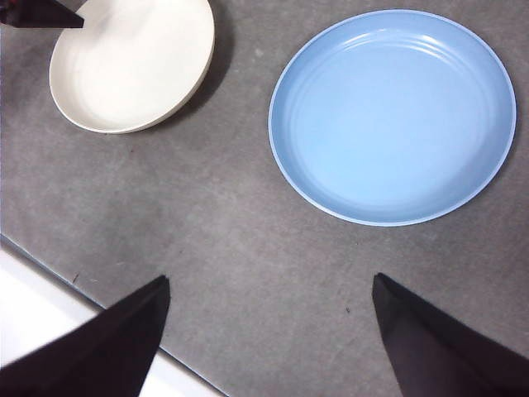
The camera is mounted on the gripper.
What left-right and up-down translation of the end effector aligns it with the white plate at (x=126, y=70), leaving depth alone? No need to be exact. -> left: 7 inches, then up: 2 inches
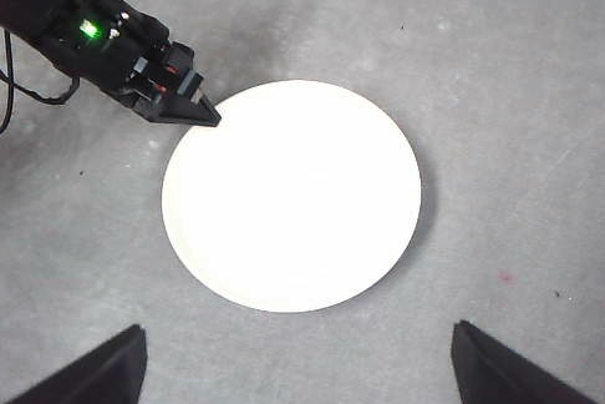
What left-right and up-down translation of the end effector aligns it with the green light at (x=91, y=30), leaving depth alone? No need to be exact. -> left: 5 inches, then up: 2 inches
